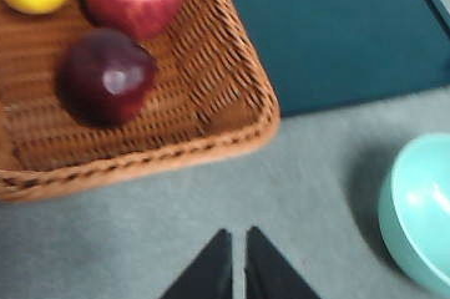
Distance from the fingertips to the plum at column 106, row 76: 23.3 cm.
